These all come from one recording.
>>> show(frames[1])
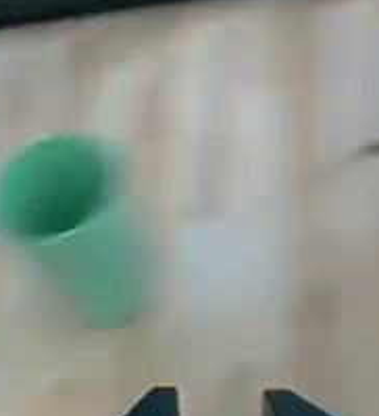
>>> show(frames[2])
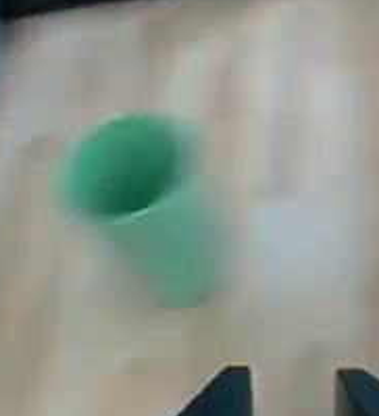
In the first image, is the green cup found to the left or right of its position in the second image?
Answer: Left
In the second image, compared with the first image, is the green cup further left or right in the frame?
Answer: Right
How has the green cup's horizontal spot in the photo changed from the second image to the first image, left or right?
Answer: Left
